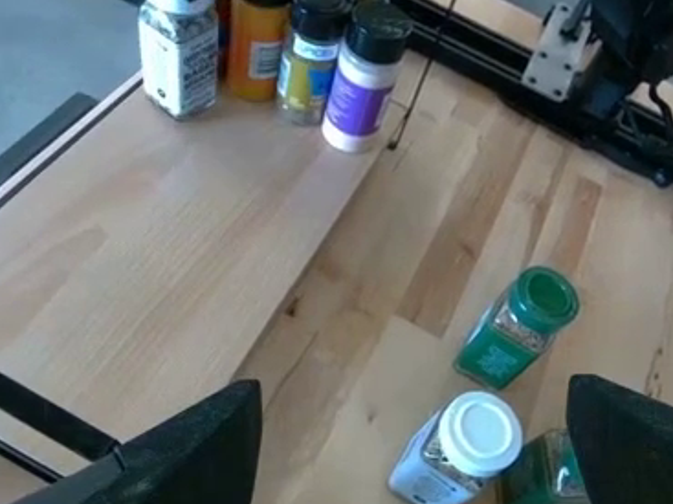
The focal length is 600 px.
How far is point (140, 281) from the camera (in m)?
0.39
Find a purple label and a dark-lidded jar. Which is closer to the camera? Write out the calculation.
Purple label: at (356, 107), depth ≈ 45.6 cm
Dark-lidded jar: at (530, 312), depth ≈ 37.7 cm
Depths: 37.7 < 45.6
Answer: dark-lidded jar
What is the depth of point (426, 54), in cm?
66.1
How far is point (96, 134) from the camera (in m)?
0.45
